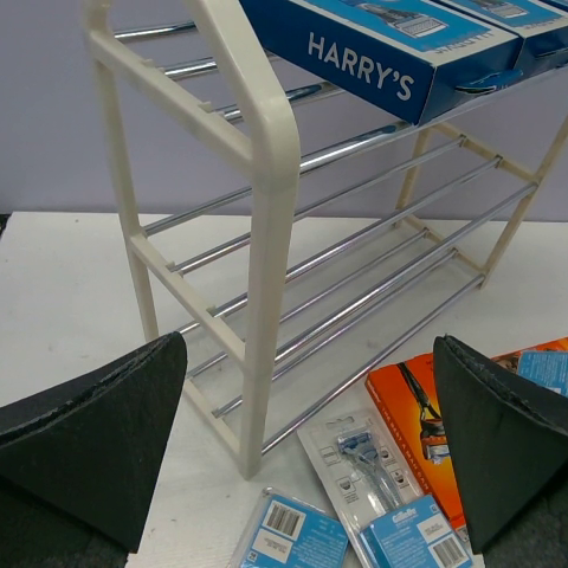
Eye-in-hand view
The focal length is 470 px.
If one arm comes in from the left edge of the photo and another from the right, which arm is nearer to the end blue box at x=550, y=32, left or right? Right
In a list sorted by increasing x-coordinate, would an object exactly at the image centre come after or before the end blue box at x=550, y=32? Before
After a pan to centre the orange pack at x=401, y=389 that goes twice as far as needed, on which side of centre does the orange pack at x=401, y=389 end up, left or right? Left
